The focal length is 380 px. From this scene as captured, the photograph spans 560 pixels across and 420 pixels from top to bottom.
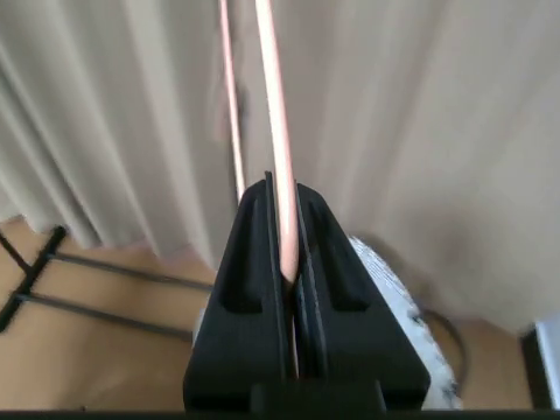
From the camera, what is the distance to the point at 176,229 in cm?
118.4

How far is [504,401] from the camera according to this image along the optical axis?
1093 mm

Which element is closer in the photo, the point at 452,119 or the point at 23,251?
the point at 452,119

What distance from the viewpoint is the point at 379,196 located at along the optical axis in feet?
3.20

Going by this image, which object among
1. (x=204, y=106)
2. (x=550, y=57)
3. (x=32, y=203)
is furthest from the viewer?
(x=32, y=203)

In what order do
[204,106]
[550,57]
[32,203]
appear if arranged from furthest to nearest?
1. [32,203]
2. [204,106]
3. [550,57]

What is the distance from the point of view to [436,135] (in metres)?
0.81

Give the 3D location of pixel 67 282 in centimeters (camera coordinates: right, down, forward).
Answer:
(-68.7, 23.6, 116.9)

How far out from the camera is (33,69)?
2.419 ft

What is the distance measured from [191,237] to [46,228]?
48.9 cm

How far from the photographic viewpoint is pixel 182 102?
33.01 inches

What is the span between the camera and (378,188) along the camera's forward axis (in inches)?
37.66

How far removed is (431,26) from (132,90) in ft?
1.90

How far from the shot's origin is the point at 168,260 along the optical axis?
1.23 metres

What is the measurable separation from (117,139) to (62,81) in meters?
0.19

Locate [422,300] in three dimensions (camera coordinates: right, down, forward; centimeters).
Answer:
(44.8, 28.6, 122.7)

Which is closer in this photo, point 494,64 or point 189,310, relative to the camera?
point 494,64

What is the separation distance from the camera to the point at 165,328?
109.5 centimetres

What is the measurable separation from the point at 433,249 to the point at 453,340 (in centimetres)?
36.0

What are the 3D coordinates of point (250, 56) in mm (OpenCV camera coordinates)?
(-57, -289, 710)

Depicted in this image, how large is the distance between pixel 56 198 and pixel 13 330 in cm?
41.8

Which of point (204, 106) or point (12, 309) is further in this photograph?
point (12, 309)

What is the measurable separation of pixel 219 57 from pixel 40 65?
36.6 cm
